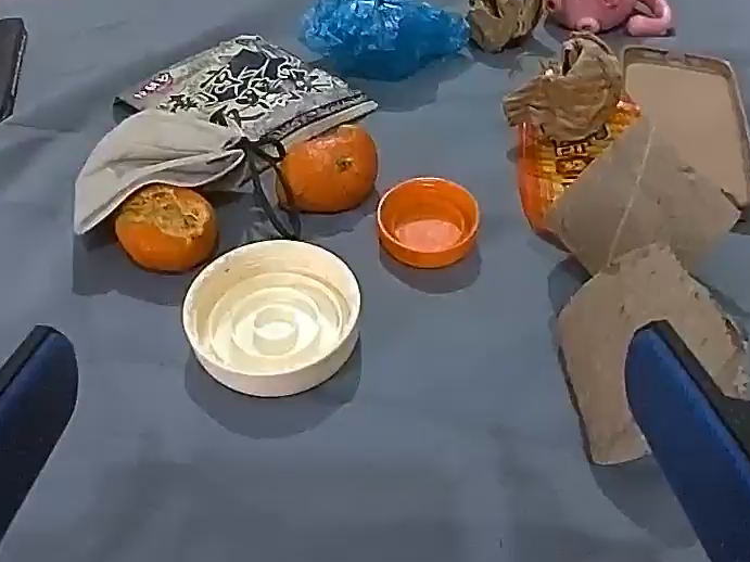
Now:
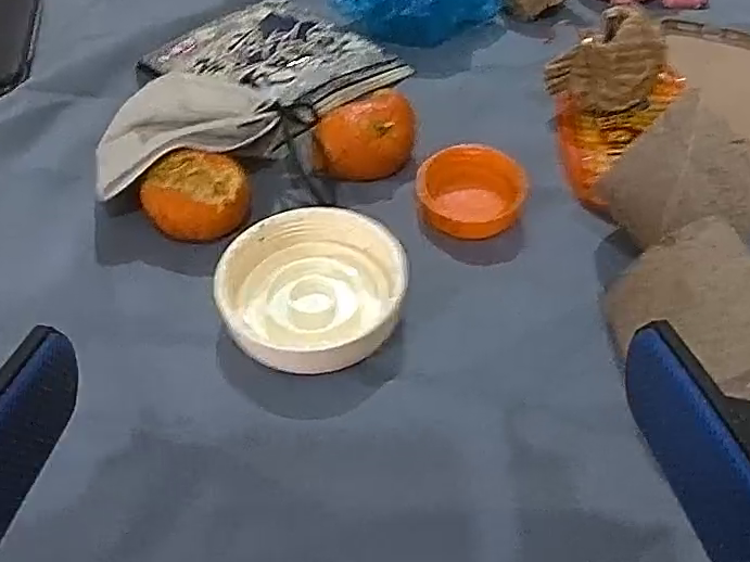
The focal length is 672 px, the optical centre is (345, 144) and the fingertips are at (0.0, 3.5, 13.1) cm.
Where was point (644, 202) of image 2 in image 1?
[592, 230]
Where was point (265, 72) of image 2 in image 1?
[235, 108]
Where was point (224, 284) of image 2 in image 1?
[191, 313]
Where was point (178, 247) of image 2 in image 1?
[150, 278]
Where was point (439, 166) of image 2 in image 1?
[398, 198]
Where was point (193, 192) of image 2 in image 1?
[164, 225]
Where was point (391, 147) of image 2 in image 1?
[352, 180]
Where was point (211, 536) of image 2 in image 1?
[180, 548]
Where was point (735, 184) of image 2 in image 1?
[682, 212]
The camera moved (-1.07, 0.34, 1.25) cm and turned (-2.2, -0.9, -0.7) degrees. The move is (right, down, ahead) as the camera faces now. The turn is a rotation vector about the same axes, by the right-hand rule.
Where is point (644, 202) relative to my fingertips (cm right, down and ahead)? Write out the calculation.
Same point in image 1: (592, 230)
Lens distortion: too large to triangulate
Estimated depth ≈ 21.3 cm
Right of the camera ≈ 10.2 cm
Down from the camera ≈ 2.0 cm
From the fingertips = (right, down, depth) - fingertips = (10.2, 2.0, 21.3) - (0.0, 3.5, 13.1) = (10.2, -1.5, 8.2) cm
Would the fingertips close on that exact spot? no
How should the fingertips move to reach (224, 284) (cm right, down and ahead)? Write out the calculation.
Same point in image 1: (191, 313)
Lens distortion: too large to triangulate
Estimated depth ≈ 21.3 cm
Right of the camera ≈ -4.0 cm
Down from the camera ≈ 4.6 cm
From the fingertips = (right, down, depth) - fingertips = (-4.0, 4.6, 21.3) - (0.0, 3.5, 13.1) = (-4.0, 1.1, 8.2) cm
Would the fingertips close on that exact spot? no
